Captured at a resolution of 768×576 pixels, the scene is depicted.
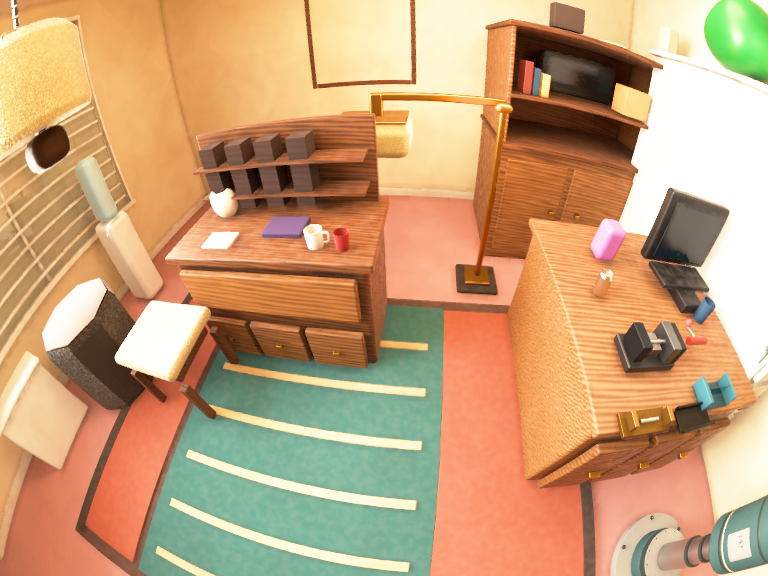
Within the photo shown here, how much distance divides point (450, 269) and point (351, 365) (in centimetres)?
117.5

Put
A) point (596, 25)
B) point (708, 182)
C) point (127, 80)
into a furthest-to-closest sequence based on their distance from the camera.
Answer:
point (127, 80)
point (596, 25)
point (708, 182)

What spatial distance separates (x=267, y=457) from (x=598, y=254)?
1988mm

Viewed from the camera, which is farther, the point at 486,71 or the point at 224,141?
the point at 486,71

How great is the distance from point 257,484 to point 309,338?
0.859 m

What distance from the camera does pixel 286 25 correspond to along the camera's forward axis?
2.214 meters

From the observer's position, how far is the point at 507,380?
172.5cm

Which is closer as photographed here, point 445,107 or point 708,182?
point 708,182

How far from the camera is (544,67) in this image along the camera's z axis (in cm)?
187.8

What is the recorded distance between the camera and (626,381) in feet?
2.782

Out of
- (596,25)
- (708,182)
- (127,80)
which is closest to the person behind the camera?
(708,182)

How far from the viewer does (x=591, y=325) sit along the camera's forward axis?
104.0cm

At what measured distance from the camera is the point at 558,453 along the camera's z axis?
1.013 metres

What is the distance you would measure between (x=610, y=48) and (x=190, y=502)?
145.24 inches

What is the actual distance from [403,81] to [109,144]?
114.76 inches

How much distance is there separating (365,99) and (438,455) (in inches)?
120.44

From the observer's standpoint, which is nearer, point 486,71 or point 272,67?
point 486,71

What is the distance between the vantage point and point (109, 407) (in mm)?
1533

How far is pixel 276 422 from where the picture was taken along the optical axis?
157.9 cm

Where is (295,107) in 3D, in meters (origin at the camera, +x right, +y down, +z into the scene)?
(-0.931, -1.898, 2.853)

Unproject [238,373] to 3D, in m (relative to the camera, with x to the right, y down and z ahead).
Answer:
(-0.931, 0.547, 1.821)

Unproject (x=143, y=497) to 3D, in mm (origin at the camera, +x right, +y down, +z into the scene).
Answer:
(-1393, 1213, 1156)

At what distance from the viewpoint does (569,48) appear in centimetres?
187.7
